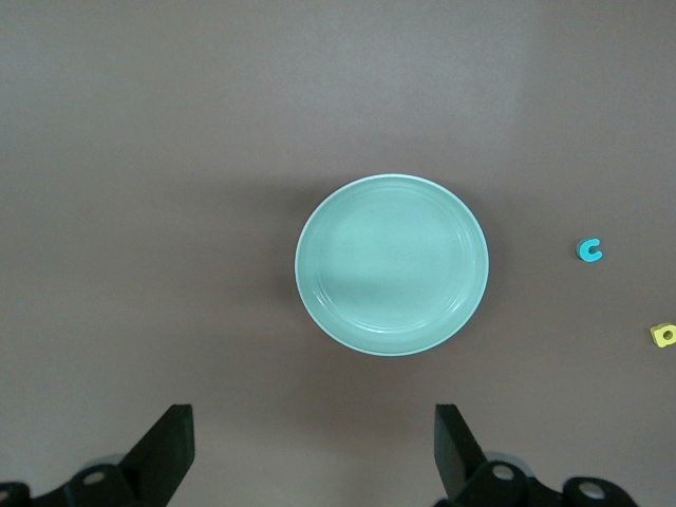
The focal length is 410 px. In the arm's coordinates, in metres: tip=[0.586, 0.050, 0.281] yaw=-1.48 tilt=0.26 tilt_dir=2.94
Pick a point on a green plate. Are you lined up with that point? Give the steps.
Green plate: pixel (393, 252)
Going straight down, the gripper lands at: (350, 229)
Error right in the picture: about 0.045 m
Error up in the picture: about -0.026 m
Picture right, in the arm's axes = (cos(yaw), sin(yaw)) = (cos(-1.48), sin(-1.48)) = (0.091, -0.996)
Picture up, in the arm's axes = (-sin(yaw), cos(yaw)) = (0.996, 0.091)
Move = error right * picture right + error up * picture up = 0.045 * (0.091, -0.996) + (-0.026) * (0.996, 0.091) = (-0.022, -0.047) m
New position = tip + move = (0.586, 0.050) + (-0.022, -0.047) = (0.564, 0.003) m
Distance to move = sqrt((-0.022)^2 + (-0.047)^2) = 0.052 m
Lined up (within 0.02 m)? 0.052 >= 0.02, so no
